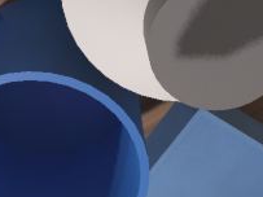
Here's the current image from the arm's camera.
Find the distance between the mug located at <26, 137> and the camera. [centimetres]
31.6 cm
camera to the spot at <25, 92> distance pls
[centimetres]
30.6 cm
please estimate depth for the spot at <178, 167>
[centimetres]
32.8 cm
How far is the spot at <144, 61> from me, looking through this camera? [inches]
6.8 in
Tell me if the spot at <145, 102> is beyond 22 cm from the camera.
yep
